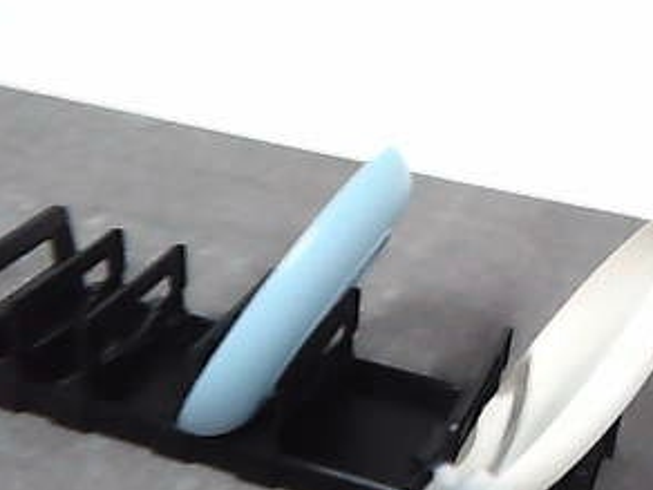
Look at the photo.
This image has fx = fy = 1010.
The surface at (385, 227) is at a depth of 0.51 m.
The range from the camera to the surface at (338, 27) is 0.89 m.
Of the surface at (126, 450) and the surface at (117, 222), the lower depth value goes to the surface at (126, 450).
In this image, the depth of the surface at (137, 330) is roughly 0.66 m.
Depth-wise, of the surface at (200, 59) and the surface at (396, 455), the nearer is the surface at (396, 455).
The distance from the surface at (338, 27) to the surface at (385, 227) is 0.42 m.
